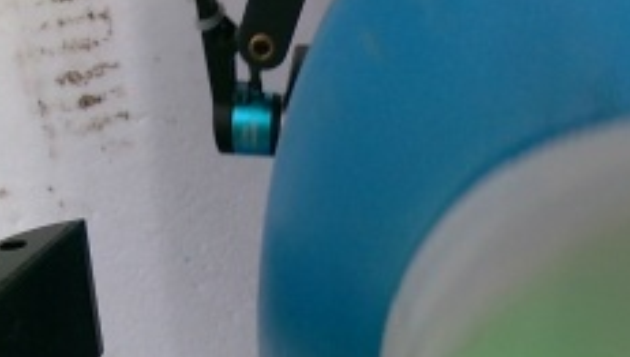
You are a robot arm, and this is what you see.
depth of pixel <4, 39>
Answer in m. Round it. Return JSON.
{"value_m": 0.26}
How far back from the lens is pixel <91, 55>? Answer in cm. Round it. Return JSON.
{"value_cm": 27}
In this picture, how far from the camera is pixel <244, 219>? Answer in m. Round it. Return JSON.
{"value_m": 0.28}
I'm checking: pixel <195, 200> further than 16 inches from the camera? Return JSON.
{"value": false}
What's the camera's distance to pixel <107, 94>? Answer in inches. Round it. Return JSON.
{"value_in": 11}
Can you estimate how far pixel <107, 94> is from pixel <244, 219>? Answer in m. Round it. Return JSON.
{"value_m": 0.08}
